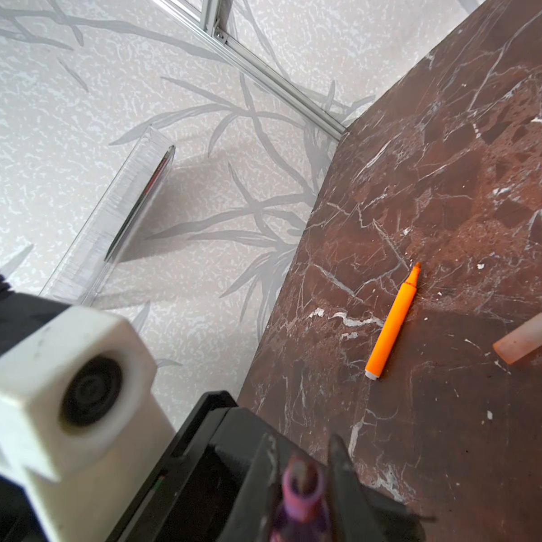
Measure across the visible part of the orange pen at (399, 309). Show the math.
Physical size ≈ 12.2 cm
Endpoints: (370, 378), (419, 263)
Size in the image = √((419 − 370)² + (378 − 263)²) = 125 px
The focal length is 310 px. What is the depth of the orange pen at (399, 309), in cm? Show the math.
Distance = focal length × physical size / size in the image = 310 × 12.2 / 125 = 30.3 cm
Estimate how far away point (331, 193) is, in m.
0.679
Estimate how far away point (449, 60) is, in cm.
46.2
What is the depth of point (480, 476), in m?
0.197
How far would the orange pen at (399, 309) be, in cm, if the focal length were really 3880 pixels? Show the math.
Distance = focal length × physical size / size in the image = 3880 × 12.2 / 125 = 378.7 cm
